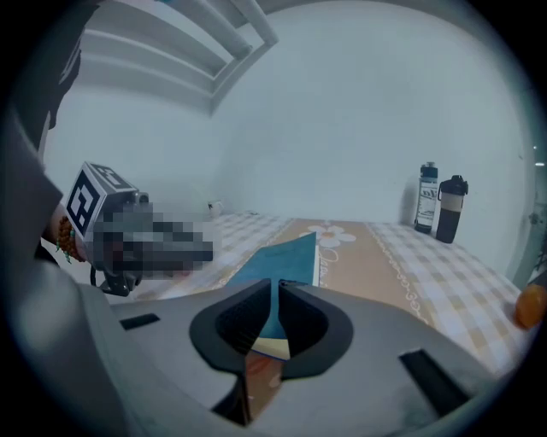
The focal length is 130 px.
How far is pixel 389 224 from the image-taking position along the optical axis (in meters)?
0.429

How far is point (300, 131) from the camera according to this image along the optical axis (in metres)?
0.527

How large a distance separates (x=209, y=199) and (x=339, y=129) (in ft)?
2.707

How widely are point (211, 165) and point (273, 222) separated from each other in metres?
0.599

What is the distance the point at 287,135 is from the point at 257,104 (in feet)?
0.893

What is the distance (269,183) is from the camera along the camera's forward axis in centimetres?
64.7

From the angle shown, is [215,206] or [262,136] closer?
[262,136]

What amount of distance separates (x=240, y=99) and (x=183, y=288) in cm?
93.0

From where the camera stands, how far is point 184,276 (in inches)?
8.64

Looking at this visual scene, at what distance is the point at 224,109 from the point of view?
65.9cm

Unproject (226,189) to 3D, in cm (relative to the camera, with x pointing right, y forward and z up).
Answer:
(-29.5, 77.1, 17.0)

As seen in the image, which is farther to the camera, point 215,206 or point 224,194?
point 224,194

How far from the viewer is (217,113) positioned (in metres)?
0.685

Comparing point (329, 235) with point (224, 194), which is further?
point (224, 194)

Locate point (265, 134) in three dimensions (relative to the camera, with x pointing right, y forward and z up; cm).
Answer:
(-4.4, 59.7, 42.1)

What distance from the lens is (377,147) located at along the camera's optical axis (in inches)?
16.28

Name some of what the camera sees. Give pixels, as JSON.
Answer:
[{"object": "thin slit", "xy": [276, 287]}, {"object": "notebook", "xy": [286, 255]}]

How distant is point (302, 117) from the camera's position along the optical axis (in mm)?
507
